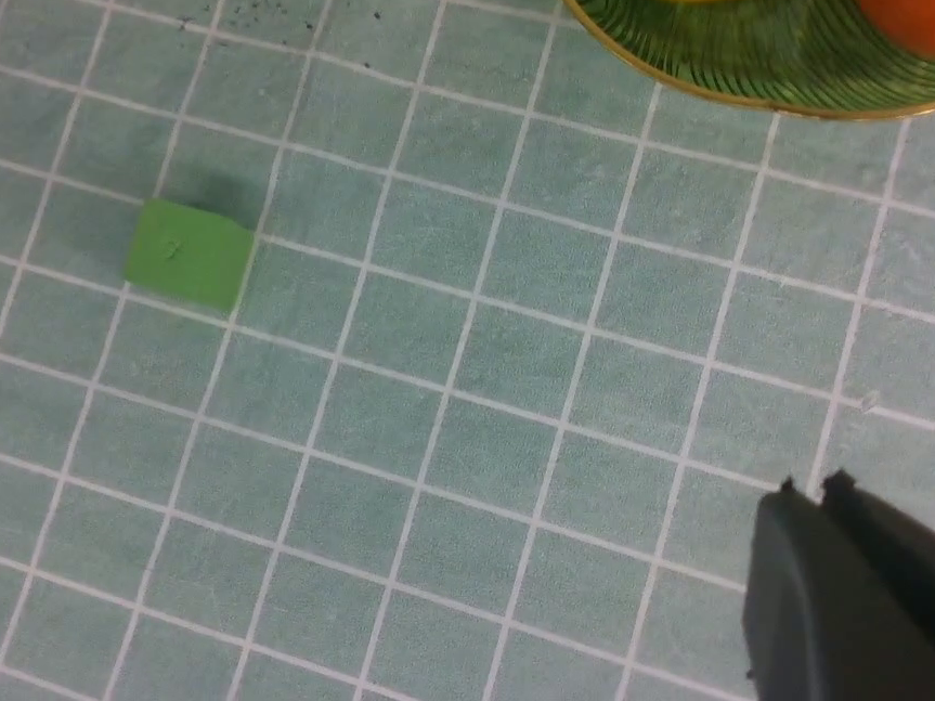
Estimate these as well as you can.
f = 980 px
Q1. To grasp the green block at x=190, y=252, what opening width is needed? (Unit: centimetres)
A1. 4.7 centimetres

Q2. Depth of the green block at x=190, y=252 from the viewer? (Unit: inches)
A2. 15.3 inches

